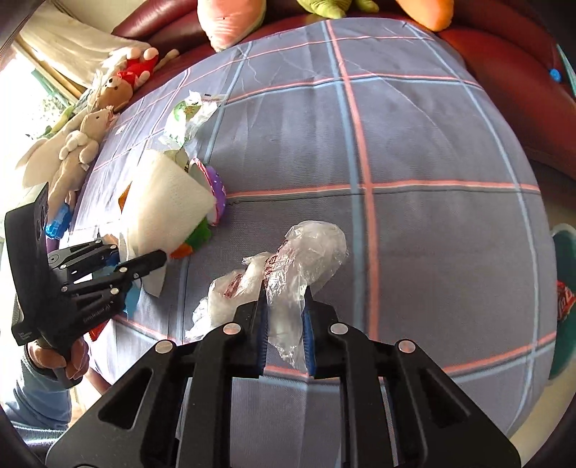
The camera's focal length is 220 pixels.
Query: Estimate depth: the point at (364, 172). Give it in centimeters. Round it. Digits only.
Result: 18
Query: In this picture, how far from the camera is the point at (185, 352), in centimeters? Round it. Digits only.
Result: 7
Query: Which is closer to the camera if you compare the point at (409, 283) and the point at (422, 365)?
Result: point at (422, 365)
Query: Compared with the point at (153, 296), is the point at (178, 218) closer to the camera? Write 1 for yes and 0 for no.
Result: 1
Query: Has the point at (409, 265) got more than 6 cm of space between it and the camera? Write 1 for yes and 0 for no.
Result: 1
